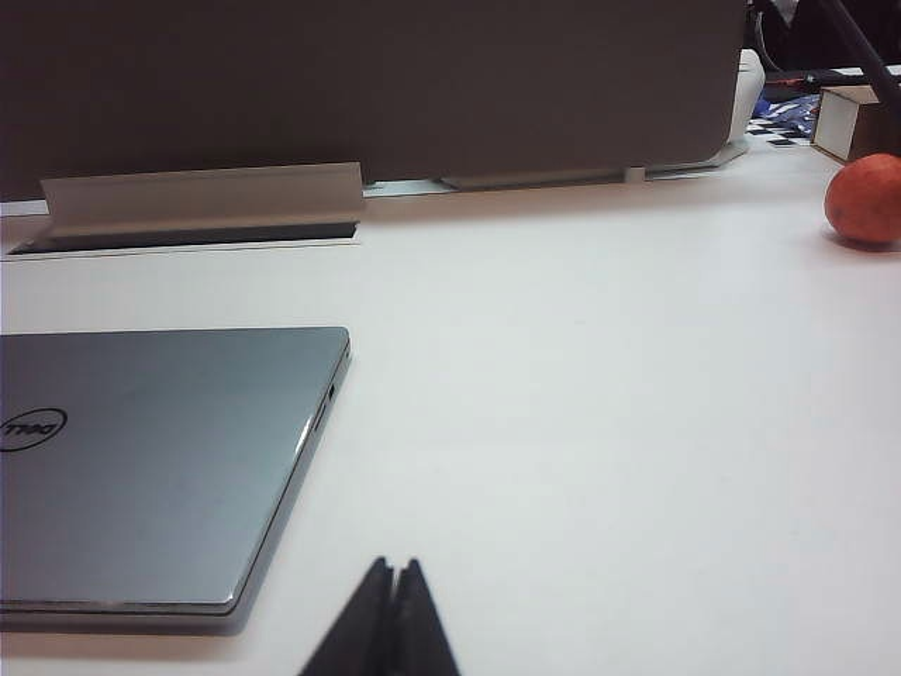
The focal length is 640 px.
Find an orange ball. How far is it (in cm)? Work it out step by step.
Position in the image: (862, 204)
Opposite edges: (862, 158), (862, 241)
Size in the image = 241 − 158 = 83 px
Actual size ≈ 7.1 cm
Distance from the camera = focal length × actual size ÷ size in the image = 640 × 7.1 ÷ 83 = 54.7 cm
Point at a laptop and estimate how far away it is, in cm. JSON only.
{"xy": [158, 449], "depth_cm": 34.3}
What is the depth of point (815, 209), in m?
0.65
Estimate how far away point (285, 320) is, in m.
0.51
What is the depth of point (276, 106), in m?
0.72
